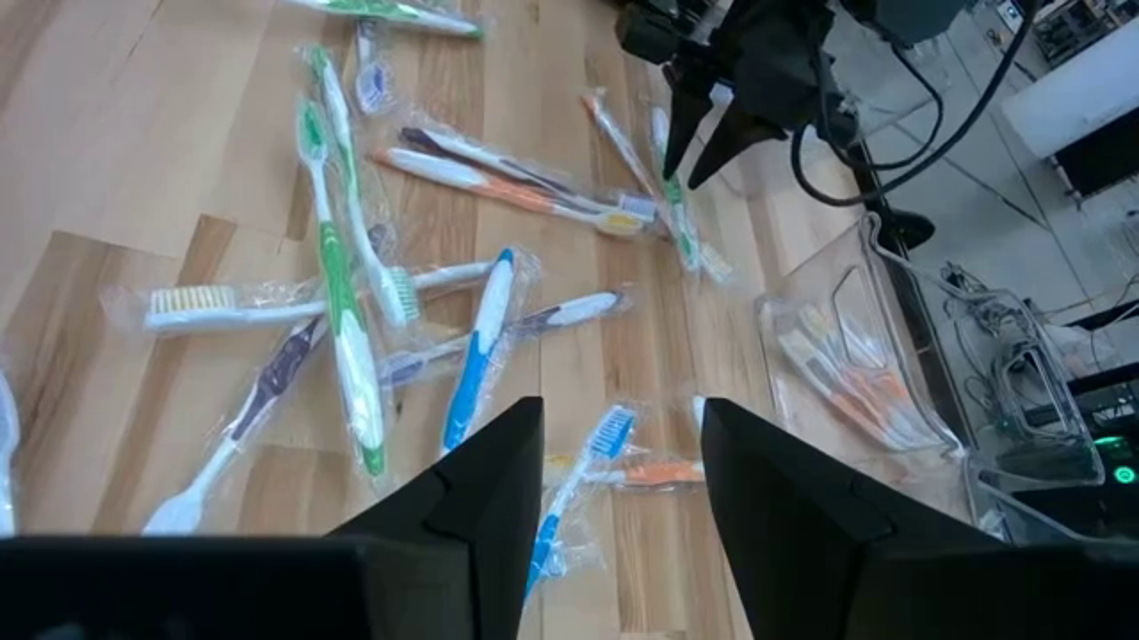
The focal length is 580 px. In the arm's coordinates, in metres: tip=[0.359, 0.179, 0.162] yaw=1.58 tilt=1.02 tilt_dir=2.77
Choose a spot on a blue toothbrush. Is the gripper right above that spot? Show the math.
Blue toothbrush: at (495, 294)
Spot straight below the gripper: (374, 557)
Gap right in the image ≈ 0.032 m
Gap up in the image ≈ 0.128 m
Image right, in the arm's axes = (cos(yaw), sin(yaw)) = (cos(1.58), sin(1.58)) = (-0.009, 1.000)
Image up, in the arm's axes = (-sin(yaw), cos(yaw)) = (-1.000, -0.009)
Move = gap right × image right + gap up × image up = 0.032 × (-0.009, 1.000) + 0.128 × (-1.000, -0.009) = (-0.128, 0.031) m
New position = tip + move = (0.359, 0.179) + (-0.128, 0.031) = (0.231, 0.210) m
Length of the move = √((-0.128)² + 0.031²) = 0.132 m
Lined up (within 0.02 m)? 0.132 ≥ 0.02, so no
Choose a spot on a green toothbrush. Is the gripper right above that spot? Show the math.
Green toothbrush: at (346, 319)
Spot straight below the gripper: (374, 557)
Gap right in the image ≈ -0.036 m
Gap up in the image ≈ 0.090 m
Image right, in the arm's axes = (cos(yaw), sin(yaw)) = (cos(1.58), sin(1.58)) = (-0.009, 1.000)
Image up, in the arm's axes = (-sin(yaw), cos(yaw)) = (-1.000, -0.009)
Move = gap right × image right + gap up × image up = -0.036 × (-0.009, 1.000) + 0.090 × (-1.000, -0.009) = (-0.090, -0.037) m
New position = tip + move = (0.359, 0.179) + (-0.090, -0.037) = (0.269, 0.142) m
Length of the move = √((-0.090)² + (-0.037)²) = 0.097 m
Lined up (within 0.02 m)? 0.097 ≥ 0.02, so no
